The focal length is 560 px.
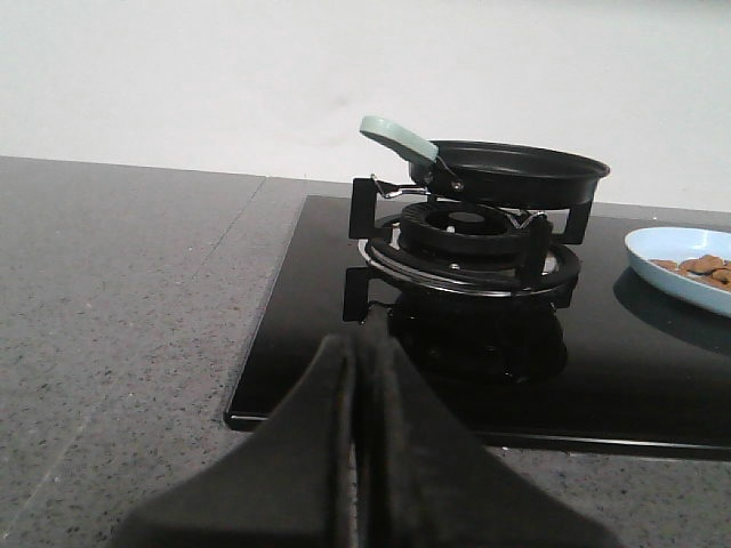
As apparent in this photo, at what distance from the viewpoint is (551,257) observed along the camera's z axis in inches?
18.35

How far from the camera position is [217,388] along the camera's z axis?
0.919 feet

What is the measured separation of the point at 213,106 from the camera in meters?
0.698

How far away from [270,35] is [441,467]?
0.674m

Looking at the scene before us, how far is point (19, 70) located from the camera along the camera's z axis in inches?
26.79

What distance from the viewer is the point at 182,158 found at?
72.1cm

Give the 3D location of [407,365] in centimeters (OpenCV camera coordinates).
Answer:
(0.8, 2.2, 10.7)

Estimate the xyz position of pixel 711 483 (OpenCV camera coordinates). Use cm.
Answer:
(14.8, 10.1, 24.2)

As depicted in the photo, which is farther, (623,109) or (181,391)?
(623,109)

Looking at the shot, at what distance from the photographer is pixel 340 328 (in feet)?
1.119

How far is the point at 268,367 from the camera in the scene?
29.3cm

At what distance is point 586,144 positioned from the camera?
0.720m

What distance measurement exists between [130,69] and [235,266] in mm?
386

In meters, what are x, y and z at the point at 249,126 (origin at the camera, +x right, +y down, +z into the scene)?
(-0.147, -0.155, 0.708)

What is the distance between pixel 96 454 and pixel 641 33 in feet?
2.339

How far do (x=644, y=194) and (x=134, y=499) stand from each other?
2.361 feet

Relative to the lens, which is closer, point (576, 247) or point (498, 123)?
point (576, 247)

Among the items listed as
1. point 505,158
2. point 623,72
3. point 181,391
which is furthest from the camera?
point 623,72

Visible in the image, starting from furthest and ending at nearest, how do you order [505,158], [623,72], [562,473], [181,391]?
[623,72]
[505,158]
[181,391]
[562,473]

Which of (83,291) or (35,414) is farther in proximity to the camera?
(83,291)

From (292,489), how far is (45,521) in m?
0.184

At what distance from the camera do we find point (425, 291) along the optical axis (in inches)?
15.74

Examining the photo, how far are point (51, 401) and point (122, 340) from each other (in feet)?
0.194
